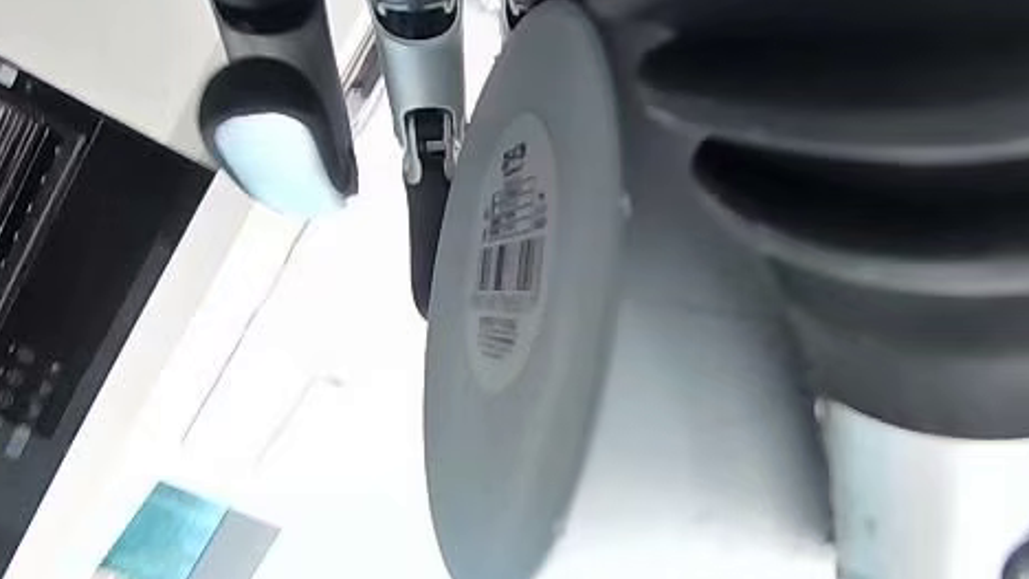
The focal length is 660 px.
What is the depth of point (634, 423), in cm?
7.5
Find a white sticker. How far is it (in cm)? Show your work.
Location: (511, 260)
Edge pixels: (490, 390), (532, 116)
Span in pixels = √((532 − 490)² + (390 − 116)²) = 277 px
Physical span ≈ 4.0 cm
Depth = focal length × physical span ÷ span in pixels = 660 × 4.0 ÷ 277 = 9.5 cm
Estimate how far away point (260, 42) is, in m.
0.116
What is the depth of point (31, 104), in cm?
53.5
